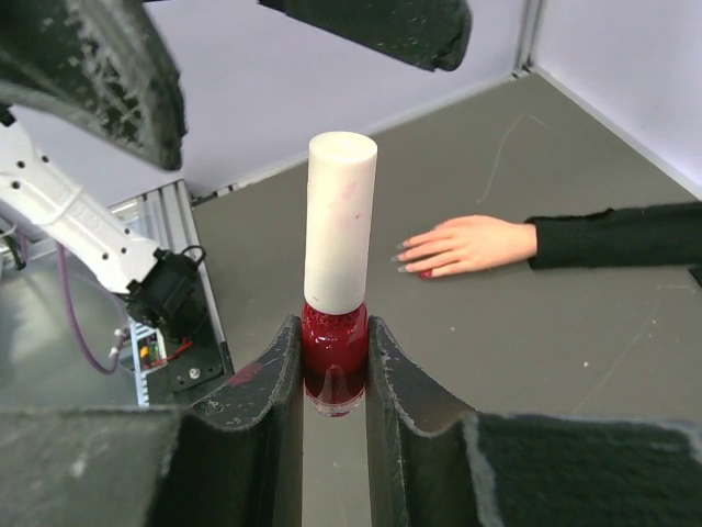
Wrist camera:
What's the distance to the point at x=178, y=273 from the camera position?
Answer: I'd say 51.8 cm.
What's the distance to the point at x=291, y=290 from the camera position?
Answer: I'd say 63.1 cm.
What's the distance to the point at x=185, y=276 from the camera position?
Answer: I'd say 52.5 cm.
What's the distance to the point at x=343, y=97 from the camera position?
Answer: I'd say 80.3 cm.
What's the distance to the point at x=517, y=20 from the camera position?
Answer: I'd say 82.1 cm.
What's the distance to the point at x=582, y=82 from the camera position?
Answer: I'd say 77.9 cm.
